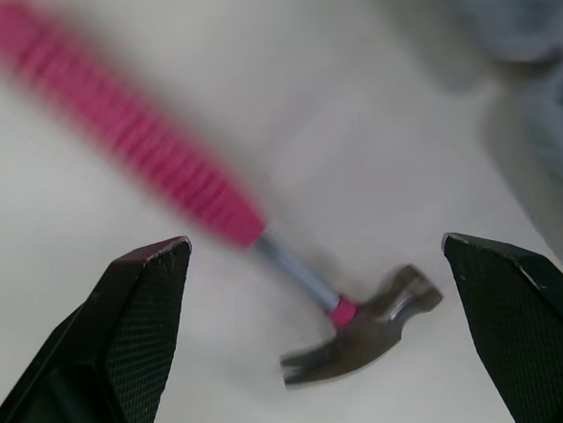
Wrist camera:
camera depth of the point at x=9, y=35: 10 centimetres.
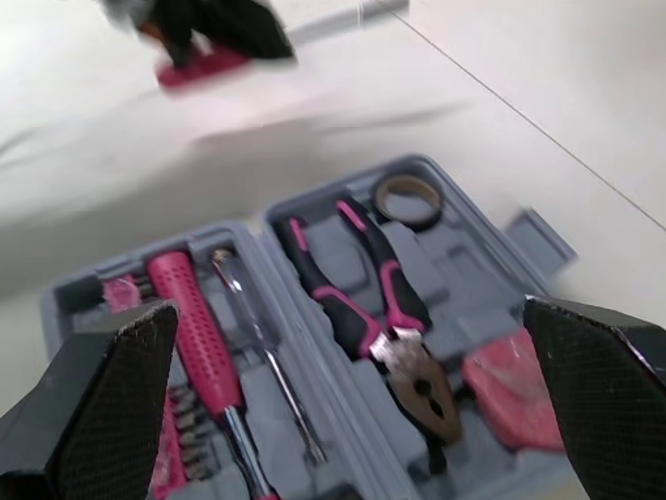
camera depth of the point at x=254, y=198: 34 centimetres.
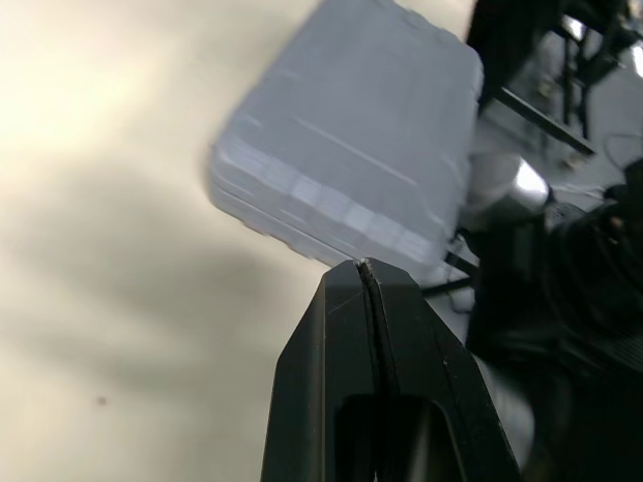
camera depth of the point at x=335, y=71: 21 centimetres.
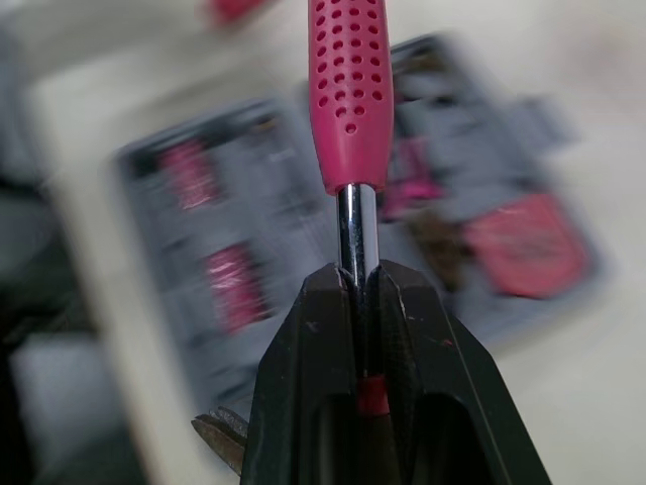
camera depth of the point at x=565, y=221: 24 centimetres.
